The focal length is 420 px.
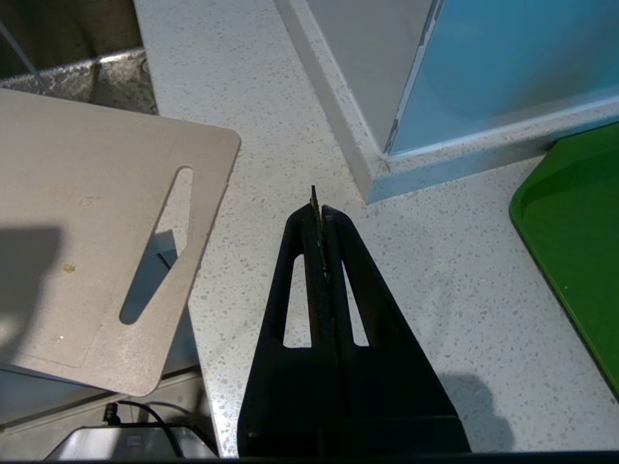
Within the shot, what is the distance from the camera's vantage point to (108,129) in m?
0.390

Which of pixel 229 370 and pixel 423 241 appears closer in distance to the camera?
pixel 229 370

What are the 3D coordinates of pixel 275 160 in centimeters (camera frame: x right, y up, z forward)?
(-3.4, 6.9, 39.3)

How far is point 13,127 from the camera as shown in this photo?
1.254ft

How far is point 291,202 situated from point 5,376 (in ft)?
1.958

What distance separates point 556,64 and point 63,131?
1.413ft

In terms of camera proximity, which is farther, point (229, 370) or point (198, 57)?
point (198, 57)

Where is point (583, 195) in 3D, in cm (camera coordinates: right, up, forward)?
(24.9, 3.3, 39.2)

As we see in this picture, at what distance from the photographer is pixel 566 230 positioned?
376 mm

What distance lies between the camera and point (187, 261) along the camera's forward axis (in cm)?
34.1

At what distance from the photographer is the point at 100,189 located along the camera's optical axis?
363 mm

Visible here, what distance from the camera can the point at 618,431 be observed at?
1.019 feet

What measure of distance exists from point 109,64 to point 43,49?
0.348 feet

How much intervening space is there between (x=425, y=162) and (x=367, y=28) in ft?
0.381

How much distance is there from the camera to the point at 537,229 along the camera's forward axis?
0.375 m

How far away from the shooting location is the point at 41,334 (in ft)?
1.010

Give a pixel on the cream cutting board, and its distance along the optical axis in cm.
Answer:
[21,220], 34.5 cm

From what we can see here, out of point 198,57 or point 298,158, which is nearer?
point 298,158

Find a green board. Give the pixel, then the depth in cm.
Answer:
(614, 258), 36.6 cm
